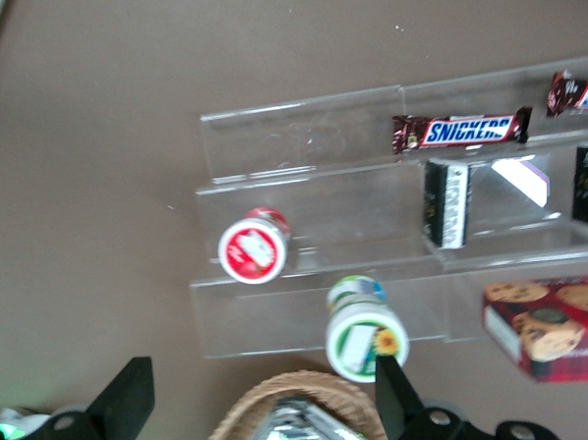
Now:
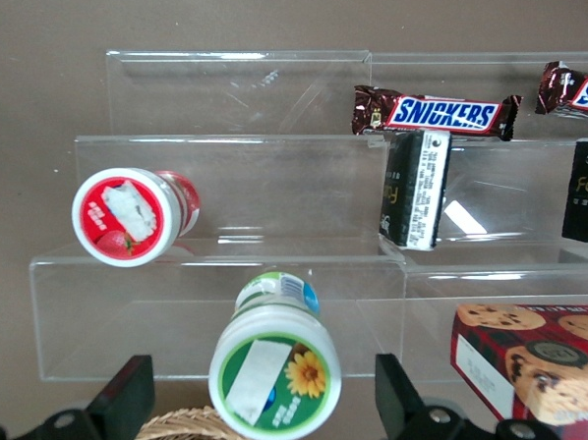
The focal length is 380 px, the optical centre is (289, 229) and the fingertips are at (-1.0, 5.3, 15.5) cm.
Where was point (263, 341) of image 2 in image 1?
[357, 326]
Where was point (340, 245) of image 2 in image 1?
[395, 245]
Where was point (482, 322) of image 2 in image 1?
[500, 298]
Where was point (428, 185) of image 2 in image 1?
[455, 202]
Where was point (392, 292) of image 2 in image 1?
[437, 280]
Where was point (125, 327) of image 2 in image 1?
[253, 319]
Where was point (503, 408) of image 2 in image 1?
[515, 352]
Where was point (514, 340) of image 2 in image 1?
[521, 309]
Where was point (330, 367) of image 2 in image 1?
[400, 336]
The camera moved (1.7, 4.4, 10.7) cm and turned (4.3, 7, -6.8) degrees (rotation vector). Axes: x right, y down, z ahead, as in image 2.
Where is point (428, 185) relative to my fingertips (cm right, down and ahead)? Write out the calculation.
In image 1: (455, 202)
Lens distortion: small
Without the rotation = (455, 202) rotated by (-4.3, -7, 6.8) degrees = (403, 247)
Disparity in y = 247 - 185 = 62 px
Pixels from centre = 247 - 229 = 18 px
Depth = (focal length * move down - pixels from centre * move ahead) / disparity = (380 * 4.4 - 18 * 10.7) / 62 = (1672 - 192.6) / 62 = 1479.4 / 62 = 23.9 cm
Right of the camera = (x - centre x) * depth / focal length = (428 - 289) * 23.9 / 380 = 8.7 cm
Down from the camera = (y - centre y) * depth / focal length = (185 - 229) * 23.9 / 380 = -2.8 cm
Offset = (right, down, depth) - fingertips = (8.7, -2.8, 23.9) - (-1.0, 5.3, 15.5) = (9.7, -8.1, 8.4) cm
Between the fingers? no
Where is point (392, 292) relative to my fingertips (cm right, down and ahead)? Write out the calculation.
In image 1: (437, 280)
Lens distortion: small
Without the rotation = (437, 280) rotated by (-4.3, -7, 6.8) degrees = (379, 321)
Disparity in y = 321 - 292 = 29 px
Pixels from centre = 321 - 229 = 92 px
Depth = (focal length * move down - pixels from centre * move ahead) / disparity = (380 * 4.4 - 92 * 10.7) / 29 = (1672 - 984.4) / 29 = 687.6 / 29 = 23.7 cm
Right of the camera = (x - centre x) * depth / focal length = (392 - 289) * 23.7 / 380 = 6.4 cm
Down from the camera = (y - centre y) * depth / focal length = (292 - 229) * 23.7 / 380 = 3.9 cm
Offset = (right, down, depth) - fingertips = (6.4, 3.9, 23.7) - (-1.0, 5.3, 15.5) = (7.4, -1.4, 8.2) cm
Between the fingers? no
